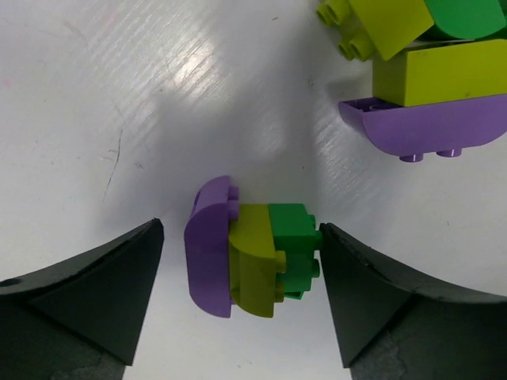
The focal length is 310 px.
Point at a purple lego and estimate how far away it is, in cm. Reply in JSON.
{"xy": [215, 203], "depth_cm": 12.6}
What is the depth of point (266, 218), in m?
0.146
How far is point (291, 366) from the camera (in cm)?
21.3
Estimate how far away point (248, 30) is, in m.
0.130
